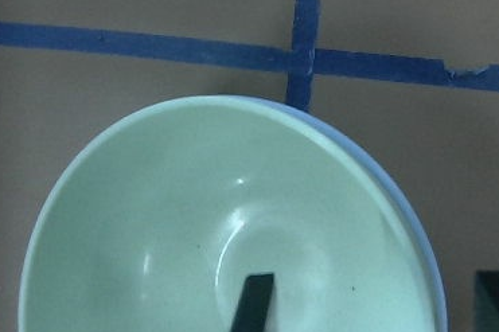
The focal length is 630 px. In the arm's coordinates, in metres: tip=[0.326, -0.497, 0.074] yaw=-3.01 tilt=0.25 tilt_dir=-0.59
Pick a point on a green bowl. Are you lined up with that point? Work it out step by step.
Green bowl: at (201, 192)
Spot straight below the gripper: (391, 264)
Error right in the image ≈ -0.071 m
Error up in the image ≈ 0.022 m
Image right, in the arm's axes = (cos(yaw), sin(yaw)) = (cos(-3.01), sin(-3.01)) = (-0.991, -0.131)
Image up, in the arm's axes = (-sin(yaw), cos(yaw)) = (0.131, -0.991)
Move = error right × image right + error up × image up = -0.071 × (-0.991, -0.131) + 0.022 × (0.131, -0.991) = (0.073, -0.013) m
Target = tip + move = (0.326, -0.497) + (0.073, -0.013) = (0.399, -0.510) m
Distance to move = √(0.073² + (-0.013)²) = 0.074 m
Lined up (within 0.02 m)? 0.074 ≥ 0.02, so no
